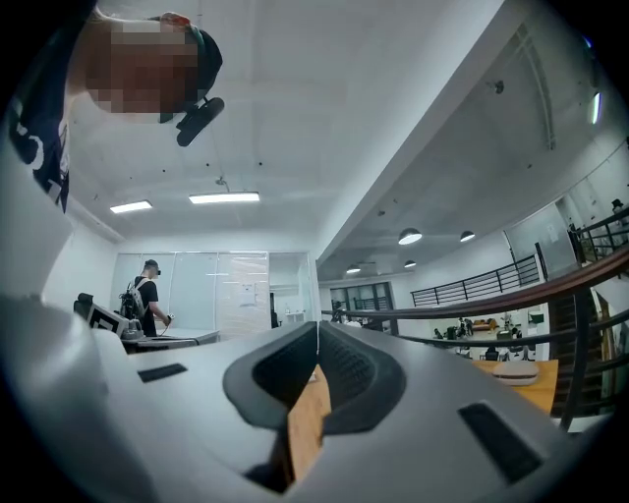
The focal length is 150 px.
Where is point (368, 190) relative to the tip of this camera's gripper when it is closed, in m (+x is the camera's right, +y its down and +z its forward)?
(0.517, -0.672, 1.280)

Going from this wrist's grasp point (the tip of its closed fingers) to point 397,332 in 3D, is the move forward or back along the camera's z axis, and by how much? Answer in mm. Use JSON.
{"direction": "forward", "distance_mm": 1016}

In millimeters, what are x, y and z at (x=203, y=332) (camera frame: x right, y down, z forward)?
(-2038, 1456, 2112)

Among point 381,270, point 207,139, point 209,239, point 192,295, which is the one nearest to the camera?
point 207,139

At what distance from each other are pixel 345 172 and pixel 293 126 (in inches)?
47.56

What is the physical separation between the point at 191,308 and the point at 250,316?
4.299 feet

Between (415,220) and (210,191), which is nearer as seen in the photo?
(210,191)

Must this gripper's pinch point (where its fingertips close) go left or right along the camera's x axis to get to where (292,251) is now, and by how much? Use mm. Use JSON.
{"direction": "left", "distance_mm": 550}

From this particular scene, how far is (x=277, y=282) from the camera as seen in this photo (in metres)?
4.74

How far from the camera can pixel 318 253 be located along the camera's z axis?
127.58 inches

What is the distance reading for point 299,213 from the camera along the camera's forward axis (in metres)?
3.67

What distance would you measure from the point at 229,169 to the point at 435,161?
4.17 meters

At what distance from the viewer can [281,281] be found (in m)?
4.77

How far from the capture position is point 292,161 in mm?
2566

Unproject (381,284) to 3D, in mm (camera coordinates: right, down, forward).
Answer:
(2924, 1472, 6344)

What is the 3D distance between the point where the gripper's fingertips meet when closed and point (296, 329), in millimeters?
19

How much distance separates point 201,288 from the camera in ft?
8.68

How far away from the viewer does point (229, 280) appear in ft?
9.32

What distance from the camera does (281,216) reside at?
3555 millimetres

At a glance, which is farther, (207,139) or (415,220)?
(415,220)

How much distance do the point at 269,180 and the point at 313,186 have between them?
945mm

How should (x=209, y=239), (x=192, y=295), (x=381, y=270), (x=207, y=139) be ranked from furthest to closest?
(x=381, y=270)
(x=209, y=239)
(x=192, y=295)
(x=207, y=139)

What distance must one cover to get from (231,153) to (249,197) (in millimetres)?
1024

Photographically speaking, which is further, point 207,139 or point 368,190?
point 207,139

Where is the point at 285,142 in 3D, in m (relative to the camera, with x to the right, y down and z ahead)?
(-0.544, -1.882, 2.210)

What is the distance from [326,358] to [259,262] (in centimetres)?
326.9

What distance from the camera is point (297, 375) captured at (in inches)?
3.11
